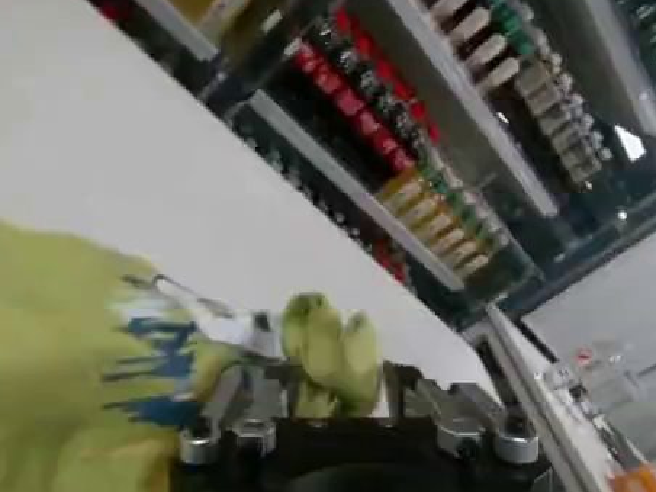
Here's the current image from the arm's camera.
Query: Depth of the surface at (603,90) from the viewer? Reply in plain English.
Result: The camera sees the surface at (603,90) at a depth of 1.42 metres.
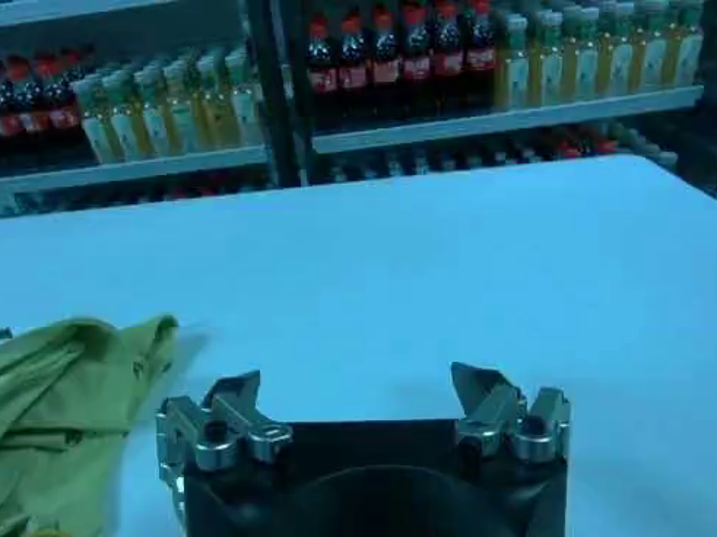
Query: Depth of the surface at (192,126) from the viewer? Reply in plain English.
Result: The camera sees the surface at (192,126) at a depth of 1.20 metres.
